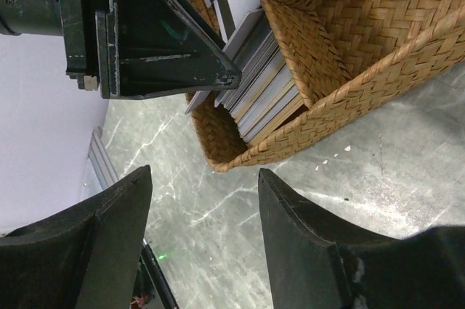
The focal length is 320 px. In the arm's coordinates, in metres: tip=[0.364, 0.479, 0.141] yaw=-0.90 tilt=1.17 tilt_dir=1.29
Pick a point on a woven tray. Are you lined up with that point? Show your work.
Woven tray: at (378, 22)
Going straight down, the gripper lands at: (345, 158)
Gap right in the picture ~ 0.023 m
Gap up in the picture ~ 0.088 m
Picture right, in the arm's axes = (cos(yaw), sin(yaw)) = (cos(-0.90), sin(-0.90)) = (0.622, -0.783)
Picture up, in the arm's axes = (-sin(yaw), cos(yaw)) = (0.783, 0.622)
Move = gap right * picture right + gap up * picture up = 0.023 * (0.622, -0.783) + 0.088 * (0.783, 0.622) = (0.083, 0.037) m
Goal = tip + move = (0.364, 0.479) + (0.083, 0.037) = (0.447, 0.516) m
Distance to move = sqrt(0.083**2 + 0.037**2) = 0.091 m
Lined up (within 0.02 m)? 0.091 >= 0.02, so no
